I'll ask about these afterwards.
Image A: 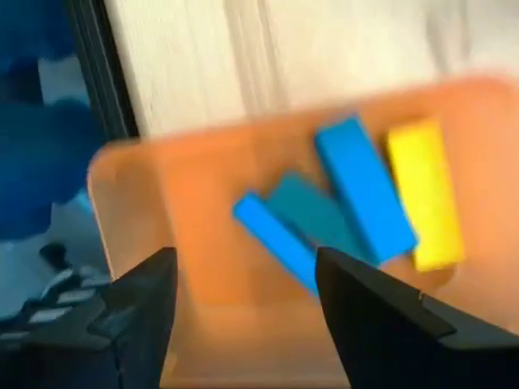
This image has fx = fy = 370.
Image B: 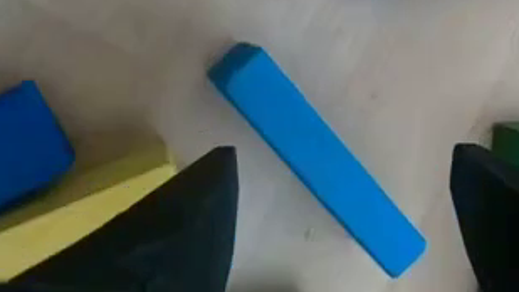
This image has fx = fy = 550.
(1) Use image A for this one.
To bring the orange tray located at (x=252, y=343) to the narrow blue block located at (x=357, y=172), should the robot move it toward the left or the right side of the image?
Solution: Right.
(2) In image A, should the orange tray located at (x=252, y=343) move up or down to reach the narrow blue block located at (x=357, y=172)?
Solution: Up.
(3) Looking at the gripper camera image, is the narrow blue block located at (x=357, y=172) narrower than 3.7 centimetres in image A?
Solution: Yes.
